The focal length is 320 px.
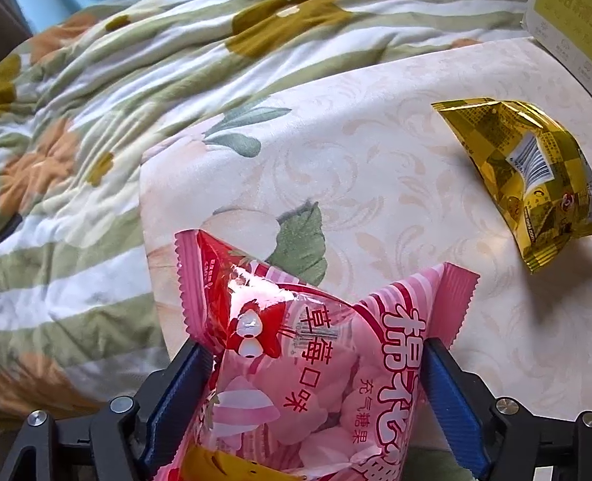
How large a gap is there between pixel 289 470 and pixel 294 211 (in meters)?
0.132

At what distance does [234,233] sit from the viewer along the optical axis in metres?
0.180

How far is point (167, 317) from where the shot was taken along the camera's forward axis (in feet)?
0.535

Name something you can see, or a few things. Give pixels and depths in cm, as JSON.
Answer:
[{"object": "puffy pink marshmallow bag", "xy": [310, 382], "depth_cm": 8.5}, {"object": "gold packet", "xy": [532, 181], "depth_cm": 13.0}]

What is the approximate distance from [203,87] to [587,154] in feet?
1.842

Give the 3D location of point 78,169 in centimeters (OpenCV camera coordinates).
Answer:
(-41.1, -13.7, 50.2)

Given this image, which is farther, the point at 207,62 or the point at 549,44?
the point at 207,62

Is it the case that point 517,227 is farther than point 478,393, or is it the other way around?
point 517,227

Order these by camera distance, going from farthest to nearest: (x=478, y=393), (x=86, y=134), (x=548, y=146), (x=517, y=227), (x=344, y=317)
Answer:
(x=86, y=134)
(x=517, y=227)
(x=548, y=146)
(x=344, y=317)
(x=478, y=393)

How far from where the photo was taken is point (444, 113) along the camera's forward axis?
171 millimetres

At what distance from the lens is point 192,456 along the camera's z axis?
7.8cm

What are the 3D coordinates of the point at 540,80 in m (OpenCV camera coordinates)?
(0.220, -0.152, 0.208)

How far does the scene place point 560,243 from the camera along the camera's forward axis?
128 mm

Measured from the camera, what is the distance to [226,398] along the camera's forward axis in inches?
3.24

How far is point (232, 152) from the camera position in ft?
0.671

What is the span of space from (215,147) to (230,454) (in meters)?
0.185

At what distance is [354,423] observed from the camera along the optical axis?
86 millimetres

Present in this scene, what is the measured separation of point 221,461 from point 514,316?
0.155m
